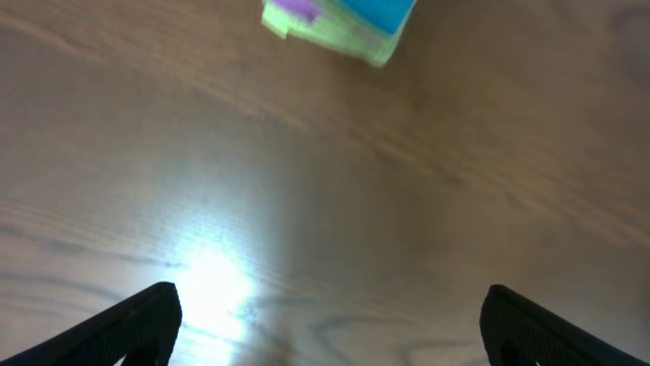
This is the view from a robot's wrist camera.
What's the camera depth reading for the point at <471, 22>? 37.0 centimetres
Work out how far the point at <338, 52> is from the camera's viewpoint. 35.6 centimetres
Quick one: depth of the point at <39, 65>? 32.1 centimetres
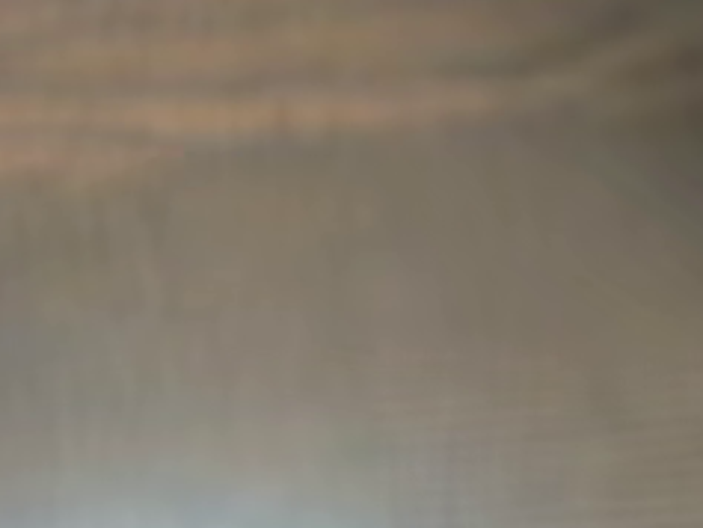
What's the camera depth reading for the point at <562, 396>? 30.6 centimetres
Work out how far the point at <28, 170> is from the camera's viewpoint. 35.2 centimetres
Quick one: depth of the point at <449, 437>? 31.0 centimetres
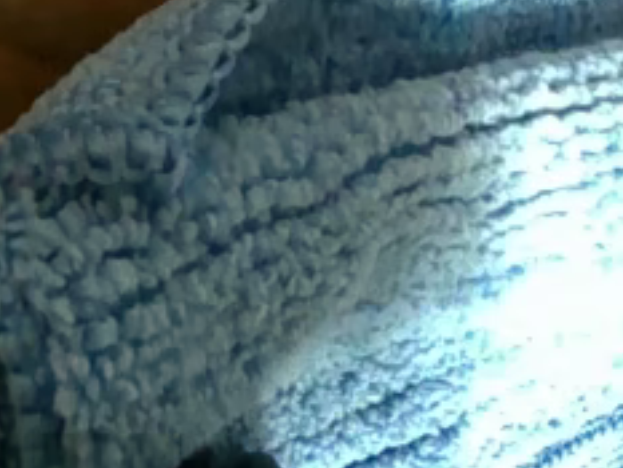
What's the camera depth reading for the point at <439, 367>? 10.7 centimetres
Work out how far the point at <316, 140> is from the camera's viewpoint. 8.7 centimetres
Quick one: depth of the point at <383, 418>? 10.4 centimetres
